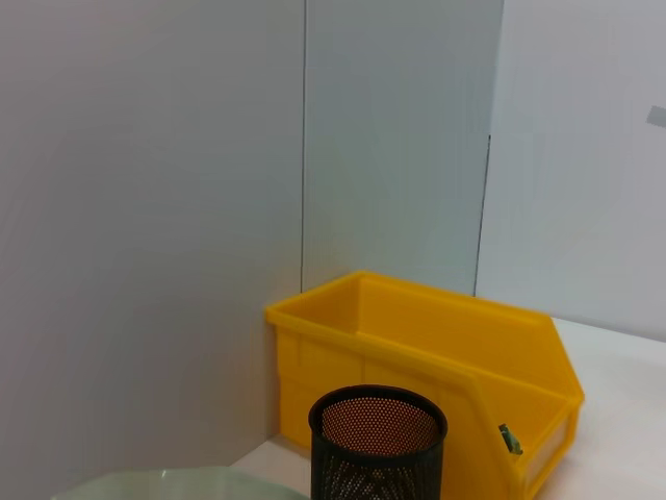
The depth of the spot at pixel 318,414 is 38.9 centimeters.
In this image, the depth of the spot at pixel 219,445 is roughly 48.8 centimeters.
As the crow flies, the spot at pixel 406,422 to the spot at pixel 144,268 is 19.2 centimeters.
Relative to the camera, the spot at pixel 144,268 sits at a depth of 39.5 centimeters.
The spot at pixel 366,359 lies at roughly 45.3 centimeters from the camera.
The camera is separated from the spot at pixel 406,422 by 40.6 centimeters.
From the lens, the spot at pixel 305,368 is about 49.5 centimeters away.
